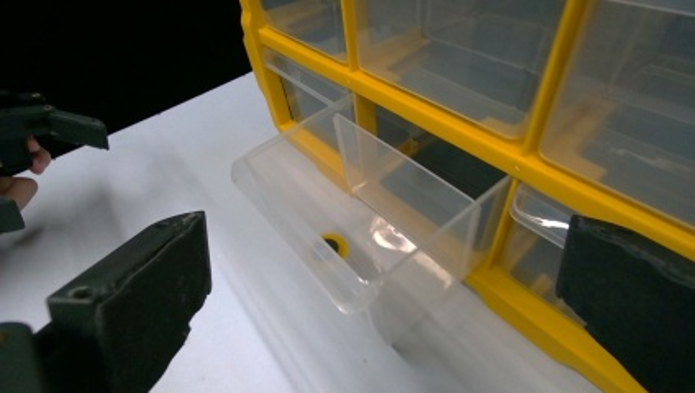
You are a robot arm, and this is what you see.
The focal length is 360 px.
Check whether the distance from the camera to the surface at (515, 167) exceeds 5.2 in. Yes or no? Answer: Yes.
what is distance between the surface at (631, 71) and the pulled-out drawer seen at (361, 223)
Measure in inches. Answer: That's roughly 8.2 in.
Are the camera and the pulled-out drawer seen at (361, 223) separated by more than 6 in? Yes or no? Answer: Yes.
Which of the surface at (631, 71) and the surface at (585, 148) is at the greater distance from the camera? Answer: I think the surface at (585, 148).
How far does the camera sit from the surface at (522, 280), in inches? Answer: Somewhere near 8.6 in.
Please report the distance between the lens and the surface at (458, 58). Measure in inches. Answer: 6.5 in or so.
